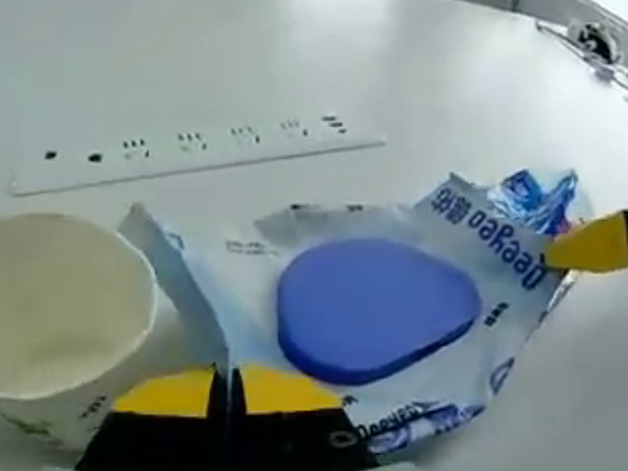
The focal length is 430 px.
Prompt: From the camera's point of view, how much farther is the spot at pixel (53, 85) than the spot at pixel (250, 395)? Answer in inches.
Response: about 8.4 inches

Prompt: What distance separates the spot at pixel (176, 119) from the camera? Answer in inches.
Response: about 12.3 inches

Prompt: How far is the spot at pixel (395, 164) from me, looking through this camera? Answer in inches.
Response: about 13.1 inches

